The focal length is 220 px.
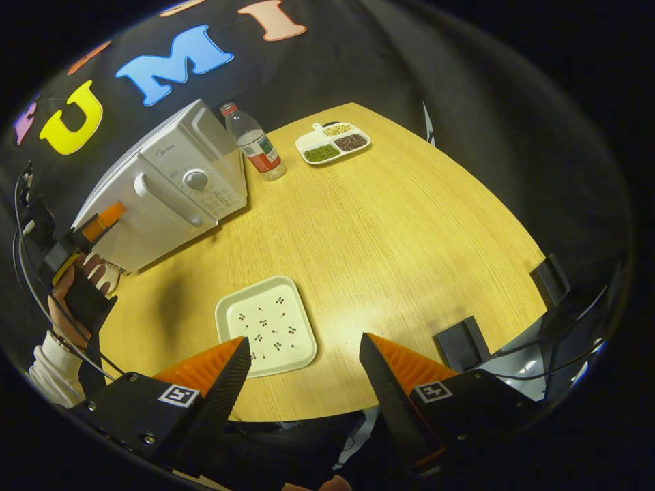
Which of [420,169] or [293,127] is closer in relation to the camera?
[420,169]

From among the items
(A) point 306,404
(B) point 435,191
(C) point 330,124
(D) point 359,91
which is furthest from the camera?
(D) point 359,91

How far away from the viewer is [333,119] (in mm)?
521

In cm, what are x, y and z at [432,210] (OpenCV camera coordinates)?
(16.1, -6.1, 30.1)

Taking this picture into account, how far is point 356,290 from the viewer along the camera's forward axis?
0.894ft

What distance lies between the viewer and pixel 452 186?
1.024 ft

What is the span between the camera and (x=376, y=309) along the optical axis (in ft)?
0.83

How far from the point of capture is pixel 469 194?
295mm

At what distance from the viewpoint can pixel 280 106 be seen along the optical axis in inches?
23.76

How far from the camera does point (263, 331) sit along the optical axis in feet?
0.89

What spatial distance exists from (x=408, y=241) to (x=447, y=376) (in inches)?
8.96

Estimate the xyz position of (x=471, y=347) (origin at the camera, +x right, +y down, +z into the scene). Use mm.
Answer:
(164, 124, 178)

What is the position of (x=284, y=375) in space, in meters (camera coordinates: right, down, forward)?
(-0.051, 0.192, 0.233)

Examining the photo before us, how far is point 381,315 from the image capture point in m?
0.25

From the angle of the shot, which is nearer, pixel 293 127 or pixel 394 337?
pixel 394 337

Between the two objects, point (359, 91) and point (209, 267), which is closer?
point (209, 267)

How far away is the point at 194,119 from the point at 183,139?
10.0 centimetres

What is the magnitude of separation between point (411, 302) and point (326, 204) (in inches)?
8.76

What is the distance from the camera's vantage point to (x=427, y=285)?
9.82 inches

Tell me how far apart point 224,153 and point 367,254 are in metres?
0.37

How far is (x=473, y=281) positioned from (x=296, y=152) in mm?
471

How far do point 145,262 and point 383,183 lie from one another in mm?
580

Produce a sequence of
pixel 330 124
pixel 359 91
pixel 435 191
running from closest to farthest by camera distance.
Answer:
pixel 435 191, pixel 330 124, pixel 359 91
